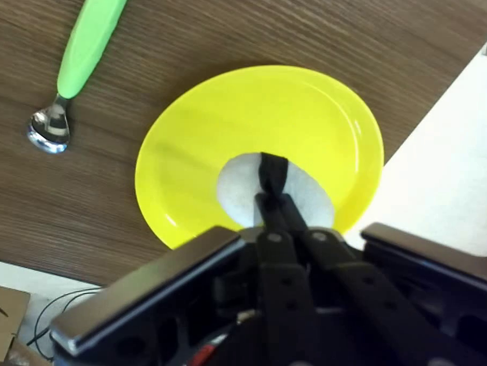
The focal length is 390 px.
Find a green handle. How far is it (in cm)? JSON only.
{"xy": [110, 6], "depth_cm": 22.8}
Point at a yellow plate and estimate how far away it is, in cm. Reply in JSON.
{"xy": [280, 111], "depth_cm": 28.1}
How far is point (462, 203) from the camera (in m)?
1.197
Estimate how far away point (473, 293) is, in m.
0.099
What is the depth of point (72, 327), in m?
0.085
